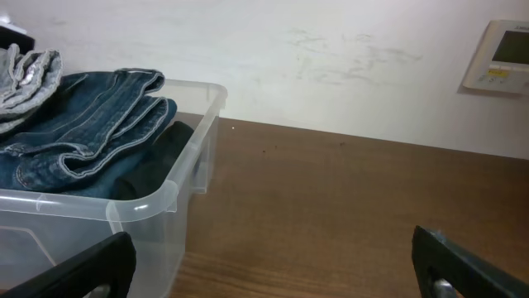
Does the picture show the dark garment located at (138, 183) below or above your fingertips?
Above.
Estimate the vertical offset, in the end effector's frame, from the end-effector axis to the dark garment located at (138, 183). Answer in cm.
Down: 6 cm.
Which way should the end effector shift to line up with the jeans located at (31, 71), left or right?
Left.
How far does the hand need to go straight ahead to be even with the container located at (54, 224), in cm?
Approximately 7 cm.
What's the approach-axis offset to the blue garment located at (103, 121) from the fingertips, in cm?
Approximately 20 cm.
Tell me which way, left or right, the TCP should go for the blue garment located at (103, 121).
Left.
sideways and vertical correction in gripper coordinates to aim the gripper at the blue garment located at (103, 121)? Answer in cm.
Left: 17 cm, down: 2 cm.
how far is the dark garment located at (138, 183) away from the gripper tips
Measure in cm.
Approximately 19 cm.
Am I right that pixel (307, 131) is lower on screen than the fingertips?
No.
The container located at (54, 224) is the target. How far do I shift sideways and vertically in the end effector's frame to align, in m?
Left: 0.14 m, down: 0.05 m.
